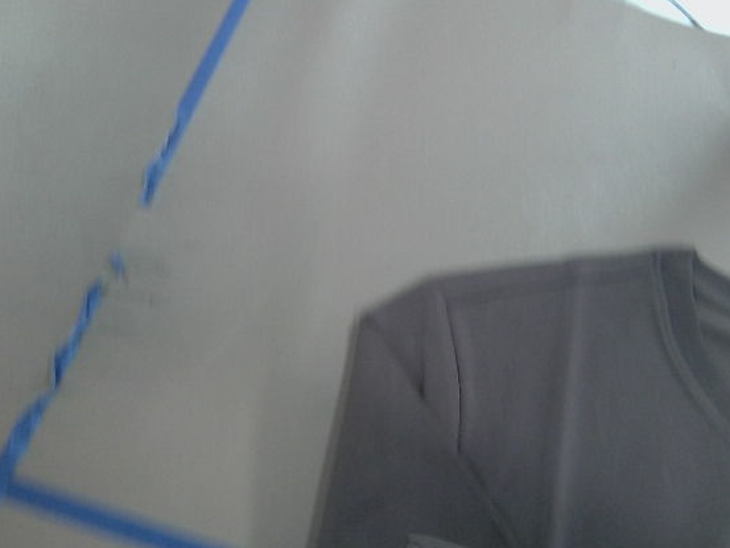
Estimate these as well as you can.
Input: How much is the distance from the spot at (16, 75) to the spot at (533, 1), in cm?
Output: roughly 32.6 cm
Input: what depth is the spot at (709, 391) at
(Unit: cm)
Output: roughly 32.8 cm
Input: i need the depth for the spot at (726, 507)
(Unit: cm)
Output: roughly 30.5 cm
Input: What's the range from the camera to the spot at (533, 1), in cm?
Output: roughly 41.8 cm
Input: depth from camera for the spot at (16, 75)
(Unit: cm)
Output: roughly 34.4 cm
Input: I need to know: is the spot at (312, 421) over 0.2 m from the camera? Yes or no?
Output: yes
